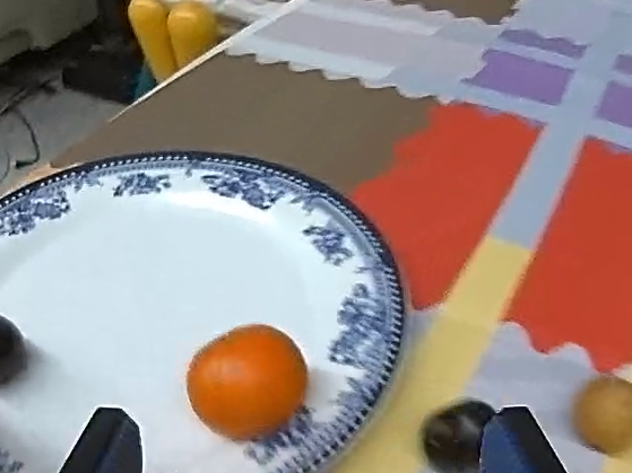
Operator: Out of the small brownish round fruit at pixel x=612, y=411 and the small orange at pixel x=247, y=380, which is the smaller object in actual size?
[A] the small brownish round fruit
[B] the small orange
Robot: [A] the small brownish round fruit
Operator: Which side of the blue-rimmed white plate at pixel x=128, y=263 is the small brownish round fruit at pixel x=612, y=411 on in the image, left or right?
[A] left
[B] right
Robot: [B] right
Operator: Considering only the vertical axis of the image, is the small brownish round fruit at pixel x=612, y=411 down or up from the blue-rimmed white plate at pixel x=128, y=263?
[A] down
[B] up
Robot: [A] down
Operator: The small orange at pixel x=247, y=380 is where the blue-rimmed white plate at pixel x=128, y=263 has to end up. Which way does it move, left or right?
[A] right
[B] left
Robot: [A] right
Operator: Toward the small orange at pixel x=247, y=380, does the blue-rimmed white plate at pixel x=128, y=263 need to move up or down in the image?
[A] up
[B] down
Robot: [B] down
